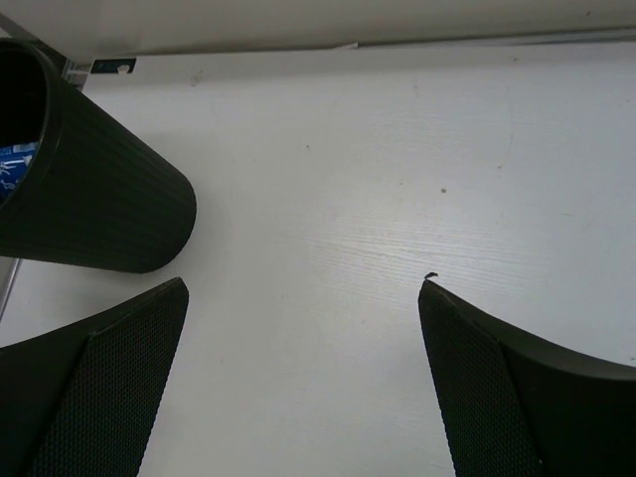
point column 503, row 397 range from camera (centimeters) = 8.1
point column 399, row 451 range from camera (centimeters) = 44.3
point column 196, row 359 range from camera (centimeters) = 54.9
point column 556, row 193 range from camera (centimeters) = 46.0
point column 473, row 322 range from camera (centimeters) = 10.0
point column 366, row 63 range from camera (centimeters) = 58.3
